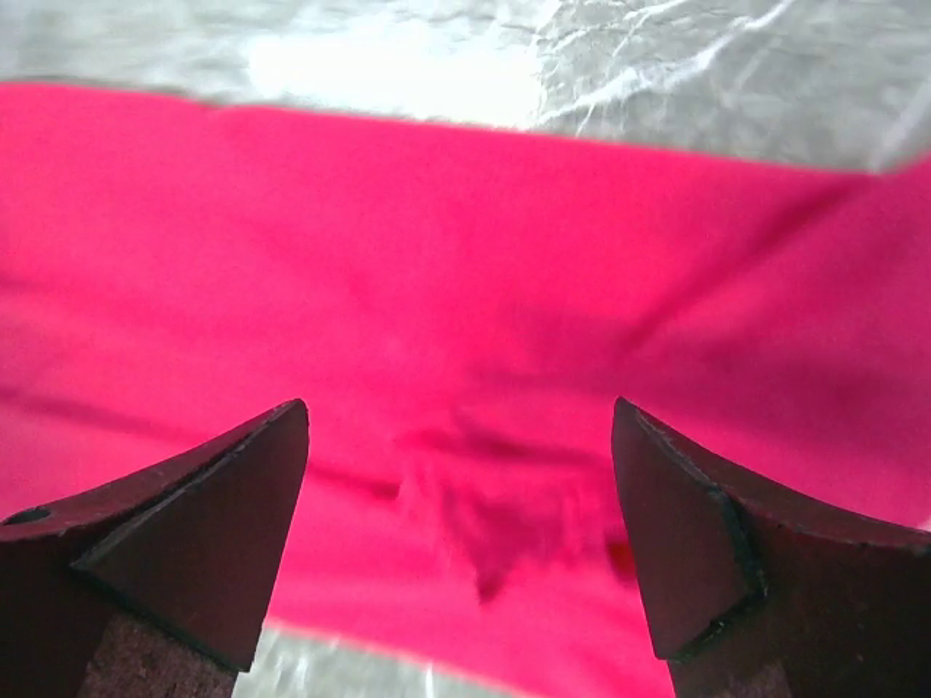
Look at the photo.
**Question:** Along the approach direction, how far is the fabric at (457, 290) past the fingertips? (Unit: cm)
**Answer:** About 6.7 cm, forward only.

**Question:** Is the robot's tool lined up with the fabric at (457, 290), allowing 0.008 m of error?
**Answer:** nope

